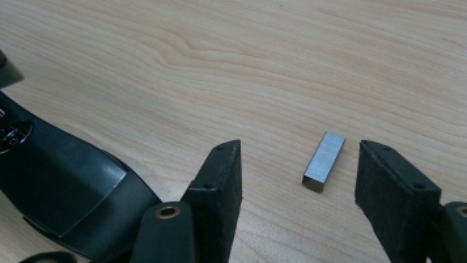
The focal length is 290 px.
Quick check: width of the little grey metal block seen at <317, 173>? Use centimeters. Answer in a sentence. The span of the little grey metal block seen at <317, 173> from edge to edge is 1.2 cm.
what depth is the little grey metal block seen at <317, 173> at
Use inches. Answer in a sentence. The camera is separated from the little grey metal block seen at <317, 173> by 6.2 in.
